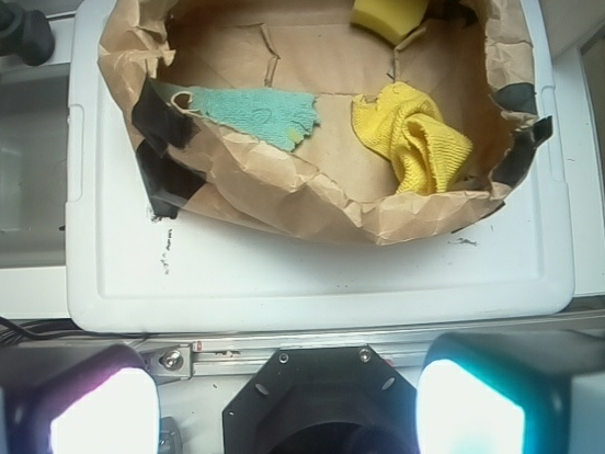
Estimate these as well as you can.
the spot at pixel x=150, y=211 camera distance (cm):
28.7
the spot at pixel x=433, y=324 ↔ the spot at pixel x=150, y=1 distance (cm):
29.9
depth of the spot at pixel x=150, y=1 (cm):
19.2
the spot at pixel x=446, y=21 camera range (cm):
29.7
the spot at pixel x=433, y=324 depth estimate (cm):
29.6
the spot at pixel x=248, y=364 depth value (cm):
28.4
